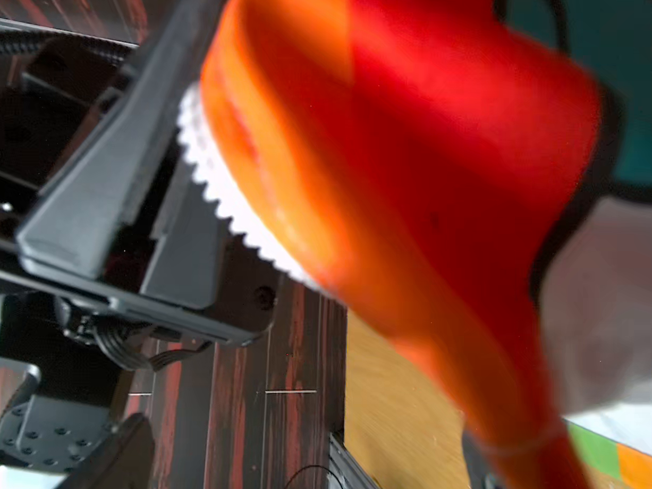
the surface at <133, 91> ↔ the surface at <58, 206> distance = 3 cm
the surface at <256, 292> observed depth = 11 cm
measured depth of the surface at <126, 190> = 7 cm
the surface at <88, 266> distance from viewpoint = 9 cm
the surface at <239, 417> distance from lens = 75 cm
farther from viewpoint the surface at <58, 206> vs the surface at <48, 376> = The surface at <48, 376>
